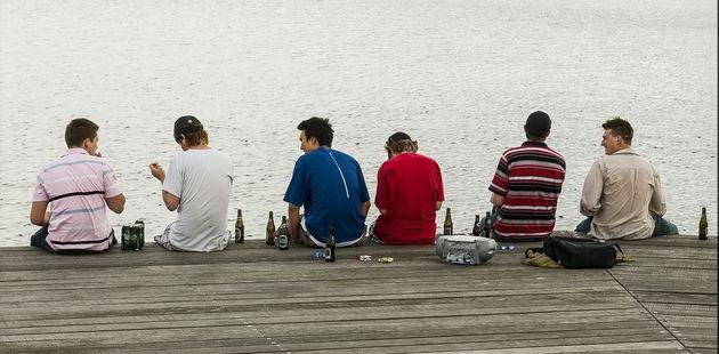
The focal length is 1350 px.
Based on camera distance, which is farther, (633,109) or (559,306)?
(633,109)

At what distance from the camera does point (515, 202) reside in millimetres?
10148

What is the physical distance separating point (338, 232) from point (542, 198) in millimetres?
1561

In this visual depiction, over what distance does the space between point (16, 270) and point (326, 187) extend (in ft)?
7.43

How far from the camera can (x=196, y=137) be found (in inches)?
384

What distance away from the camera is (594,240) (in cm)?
966

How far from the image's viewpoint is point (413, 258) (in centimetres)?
972

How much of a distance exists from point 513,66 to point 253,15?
18.5 metres

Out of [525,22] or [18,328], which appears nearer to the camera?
[18,328]

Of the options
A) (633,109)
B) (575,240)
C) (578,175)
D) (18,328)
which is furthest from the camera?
(633,109)

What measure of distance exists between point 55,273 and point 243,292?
1.36 meters

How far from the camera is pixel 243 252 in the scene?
989cm

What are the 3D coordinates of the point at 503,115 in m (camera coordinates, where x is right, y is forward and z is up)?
(3.48, 32.53, 1.47)

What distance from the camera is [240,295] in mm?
8617

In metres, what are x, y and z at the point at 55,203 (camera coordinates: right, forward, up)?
(-2.12, 9.42, -0.19)

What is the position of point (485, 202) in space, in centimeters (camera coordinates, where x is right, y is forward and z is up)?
(200, 2139, -41)

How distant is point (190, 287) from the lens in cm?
879

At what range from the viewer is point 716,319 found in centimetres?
800

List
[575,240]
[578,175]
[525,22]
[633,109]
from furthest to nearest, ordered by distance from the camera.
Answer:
1. [525,22]
2. [633,109]
3. [578,175]
4. [575,240]

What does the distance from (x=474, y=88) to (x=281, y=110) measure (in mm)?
6778

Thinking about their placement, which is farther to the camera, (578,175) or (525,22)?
(525,22)

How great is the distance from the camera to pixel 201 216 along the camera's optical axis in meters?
9.70

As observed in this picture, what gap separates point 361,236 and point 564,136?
65.4 ft
